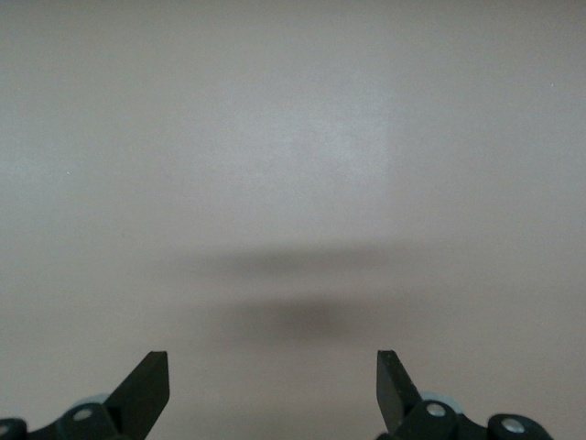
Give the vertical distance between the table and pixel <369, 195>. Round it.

It's 0 cm up.

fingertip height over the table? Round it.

The tips are 26 cm up.

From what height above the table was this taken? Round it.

The camera is at 42 cm.

